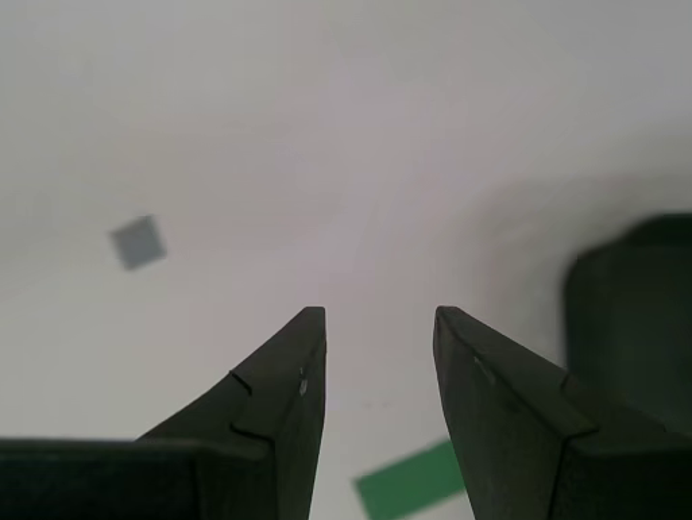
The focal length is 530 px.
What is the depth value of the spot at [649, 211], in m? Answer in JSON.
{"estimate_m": 0.263}
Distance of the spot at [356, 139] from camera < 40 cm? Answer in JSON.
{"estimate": true}
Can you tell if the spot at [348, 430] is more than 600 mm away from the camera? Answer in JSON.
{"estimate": false}
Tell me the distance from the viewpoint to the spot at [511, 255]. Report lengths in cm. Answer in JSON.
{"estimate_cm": 26.4}
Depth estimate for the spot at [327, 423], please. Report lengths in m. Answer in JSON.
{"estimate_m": 0.259}
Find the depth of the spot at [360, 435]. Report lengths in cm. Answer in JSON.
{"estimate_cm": 25.8}
